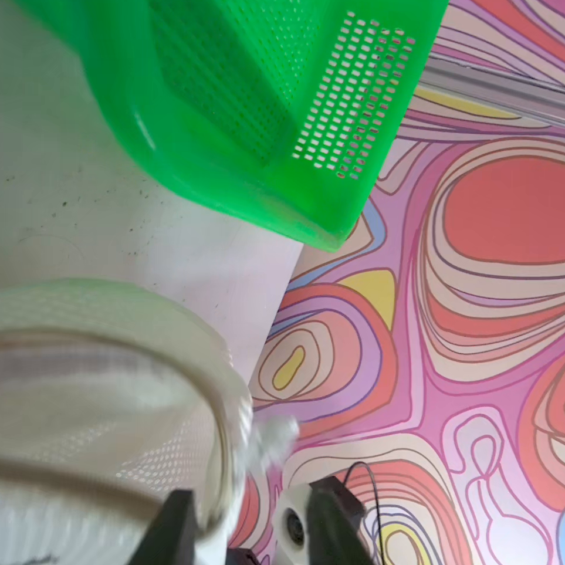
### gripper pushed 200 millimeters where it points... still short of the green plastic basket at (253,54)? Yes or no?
yes

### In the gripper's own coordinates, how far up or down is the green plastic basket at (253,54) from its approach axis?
up: 103 millimeters

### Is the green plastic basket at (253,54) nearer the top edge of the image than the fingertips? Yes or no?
yes

